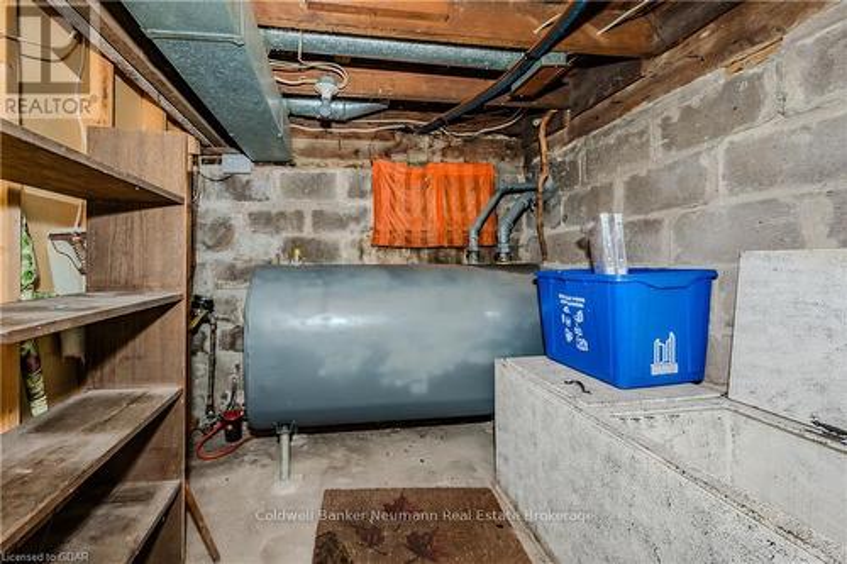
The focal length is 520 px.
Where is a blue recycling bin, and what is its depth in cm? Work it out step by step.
Position in the image: (627, 324)
Opposite edges: (541, 315), (707, 332)
Span in pixels = √((707 - 541)² + (332 - 315)²) = 167 px
Actual span ≈ 45.8 cm
Distance = focal length · actual span / span in pixels = 520 · 45.8 / 167 = 142.6 cm
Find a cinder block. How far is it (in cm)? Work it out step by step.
Position in the image: (734, 231)
Opposite edges: (673, 241), (797, 221)
Span in pixels = √((797 - 673)² + (241 - 221)²) = 126 px
Actual span ≈ 33.7 cm
Distance = focal length · actual span / span in pixels = 520 · 33.7 / 126 = 139.1 cm
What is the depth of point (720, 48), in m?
1.423
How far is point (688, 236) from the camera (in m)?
1.529
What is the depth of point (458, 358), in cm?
186.8
